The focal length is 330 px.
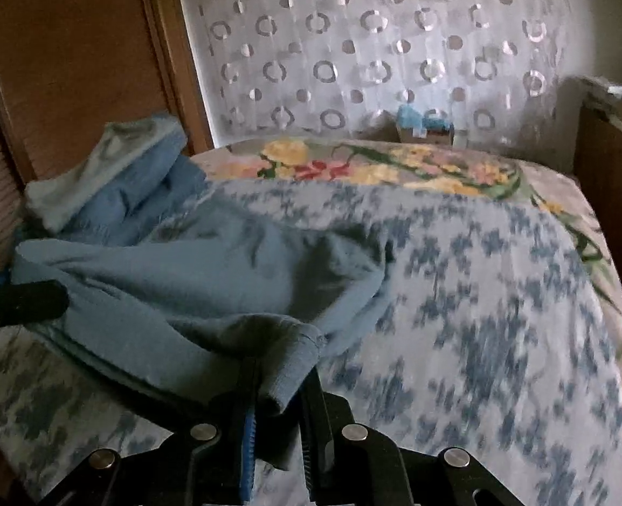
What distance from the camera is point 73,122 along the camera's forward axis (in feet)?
2.447

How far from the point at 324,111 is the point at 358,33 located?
546mm

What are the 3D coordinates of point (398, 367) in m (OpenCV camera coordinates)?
(0.064, 0.081, 0.227)

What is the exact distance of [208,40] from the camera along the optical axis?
1778 millimetres

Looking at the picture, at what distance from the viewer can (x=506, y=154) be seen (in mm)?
1753

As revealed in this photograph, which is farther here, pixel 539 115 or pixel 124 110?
pixel 539 115

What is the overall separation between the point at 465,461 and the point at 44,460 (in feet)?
0.962

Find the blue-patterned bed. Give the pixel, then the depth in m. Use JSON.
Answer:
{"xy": [484, 296], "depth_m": 0.273}

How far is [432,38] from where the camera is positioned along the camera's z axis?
151.4 centimetres

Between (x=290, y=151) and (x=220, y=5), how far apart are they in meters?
1.275

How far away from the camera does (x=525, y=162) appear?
1.212 metres

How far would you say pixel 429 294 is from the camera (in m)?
0.283

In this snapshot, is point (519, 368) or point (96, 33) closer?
point (519, 368)

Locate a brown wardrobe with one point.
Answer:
[64, 36]

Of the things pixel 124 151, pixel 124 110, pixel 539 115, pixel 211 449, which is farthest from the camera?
pixel 539 115

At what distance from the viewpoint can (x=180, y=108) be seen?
3.906 ft

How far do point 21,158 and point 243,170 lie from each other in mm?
748

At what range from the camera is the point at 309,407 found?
9.0 centimetres

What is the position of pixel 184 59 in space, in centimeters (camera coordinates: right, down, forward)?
(-75.3, -124.5, 175.7)
